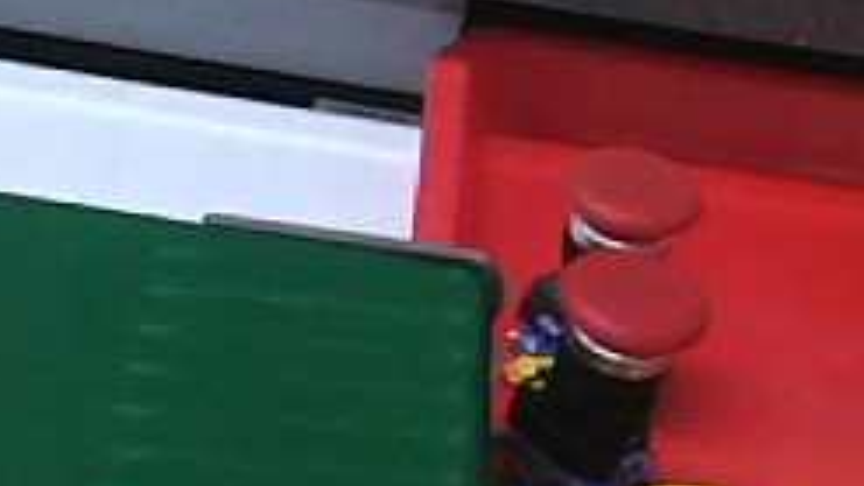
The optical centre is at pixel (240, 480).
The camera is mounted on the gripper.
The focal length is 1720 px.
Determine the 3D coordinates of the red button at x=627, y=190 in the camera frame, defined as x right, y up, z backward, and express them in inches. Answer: (4.1, 3.1, -18.2)
